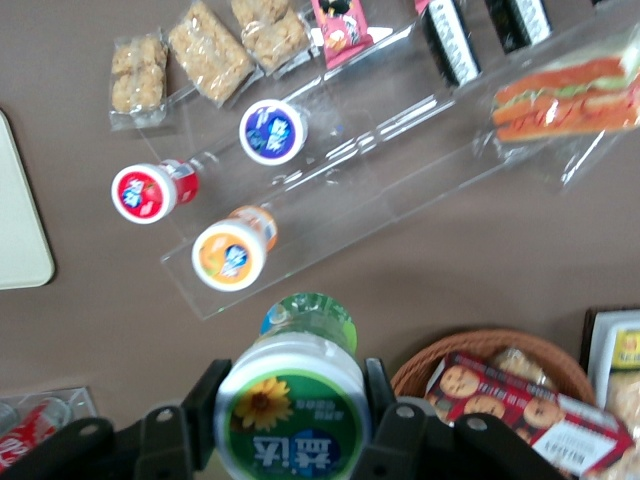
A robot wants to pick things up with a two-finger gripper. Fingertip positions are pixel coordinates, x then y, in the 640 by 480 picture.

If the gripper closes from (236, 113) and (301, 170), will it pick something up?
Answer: Yes

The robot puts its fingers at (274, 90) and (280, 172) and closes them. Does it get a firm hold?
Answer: Yes

